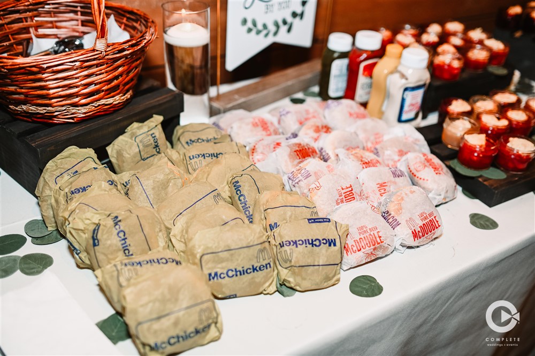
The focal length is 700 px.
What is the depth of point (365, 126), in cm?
138.6
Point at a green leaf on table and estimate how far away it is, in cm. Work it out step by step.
Location: (35, 263)
Edges: (18, 267), (53, 259)
Size in pixels = sqrt((53 - 18)^2 + (267 - 259)^2) = 36 px
Physical size ≈ 5.7 cm
Distance = focal length * physical size / size in pixels = 700 * 5.7 / 36 = 110.8 cm
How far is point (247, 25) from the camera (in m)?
1.47
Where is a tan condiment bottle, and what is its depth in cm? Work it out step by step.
Location: (381, 78)
Edges: (370, 115), (394, 43)
Size in pixels = sqrt((394 - 370)^2 + (115 - 43)^2) = 76 px
Physical size ≈ 15.7 cm
Distance = focal length * physical size / size in pixels = 700 * 15.7 / 76 = 144.6 cm
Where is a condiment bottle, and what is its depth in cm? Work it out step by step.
Location: (407, 88)
Edges: (397, 123), (418, 48)
Size in pixels = sqrt((418 - 397)^2 + (123 - 48)^2) = 78 px
Physical size ≈ 15.8 cm
Distance = focal length * physical size / size in pixels = 700 * 15.8 / 78 = 141.8 cm
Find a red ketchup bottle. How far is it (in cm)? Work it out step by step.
Location: (362, 65)
Edges: (355, 100), (370, 30)
Size in pixels = sqrt((370 - 355)^2 + (100 - 30)^2) = 72 px
Physical size ≈ 15.2 cm
Distance = focal length * physical size / size in pixels = 700 * 15.2 / 72 = 147.8 cm
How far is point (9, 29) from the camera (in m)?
1.27
